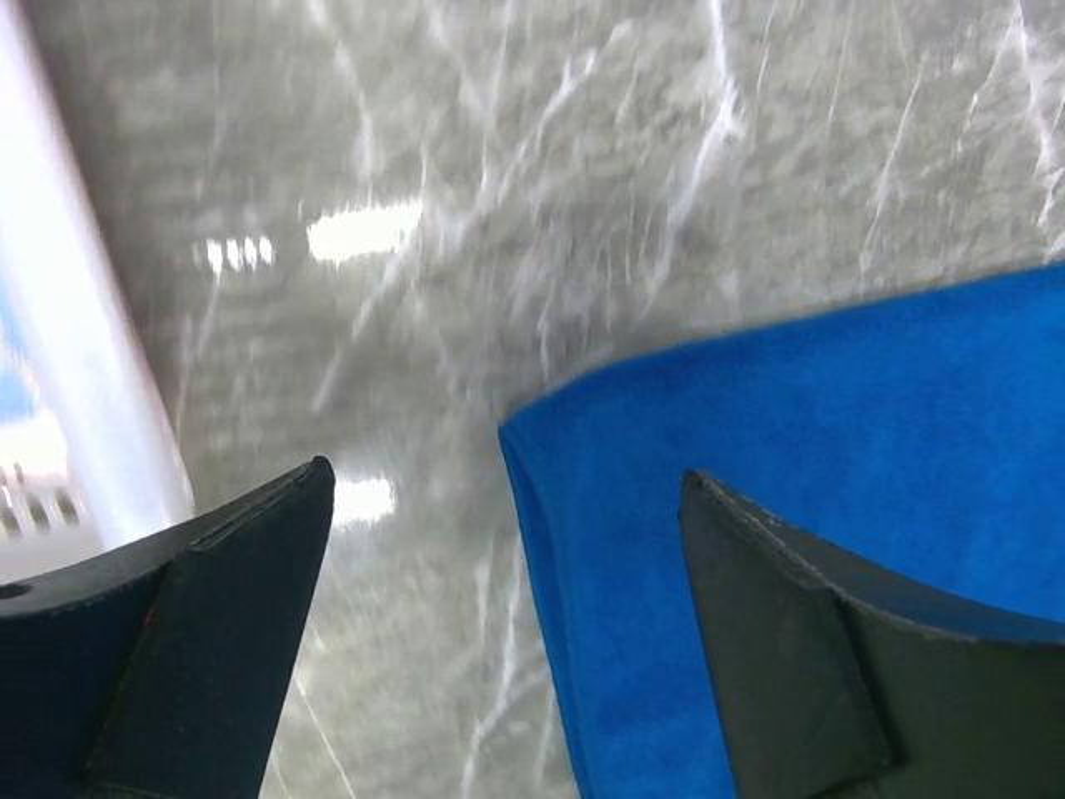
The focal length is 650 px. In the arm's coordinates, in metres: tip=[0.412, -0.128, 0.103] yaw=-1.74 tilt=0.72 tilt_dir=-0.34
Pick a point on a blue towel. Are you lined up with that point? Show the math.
Blue towel: at (896, 425)
Going straight down, the gripper lands at: (479, 408)
Error right in the image ≈ 0.164 m
Error up in the image ≈ -0.008 m
Image right, in the arm's axes = (cos(yaw), sin(yaw)) = (cos(-1.74), sin(-1.74)) = (-0.168, -0.986)
Image up, in the arm's axes = (-sin(yaw), cos(yaw)) = (0.986, -0.168)
Move = error right * image right + error up * image up = 0.164 * (-0.168, -0.986) + (-0.008) * (0.986, -0.168) = (-0.035, -0.160) m
Target = tip + move = (0.412, -0.128) + (-0.035, -0.160) = (0.377, -0.288) m
Length of the move = sqrt((-0.035)^2 + (-0.160)^2) = 0.164 m
Lined up (within 0.02 m)? 0.164 >= 0.02, so no
